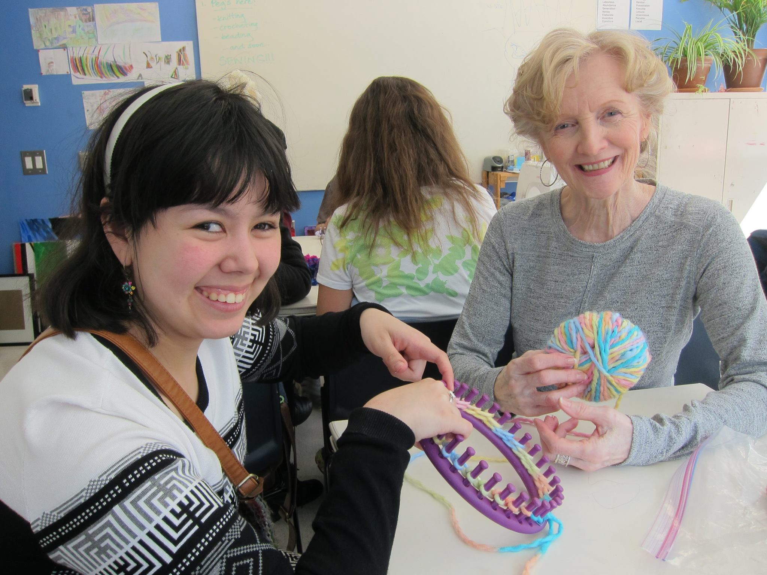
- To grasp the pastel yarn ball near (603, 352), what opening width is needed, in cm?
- 11.9 cm
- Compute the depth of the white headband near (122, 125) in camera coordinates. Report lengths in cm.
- 80.5 cm
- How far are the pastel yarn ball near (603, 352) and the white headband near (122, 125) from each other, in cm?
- 61.5 cm
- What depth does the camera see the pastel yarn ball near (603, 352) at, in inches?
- 37.0 in
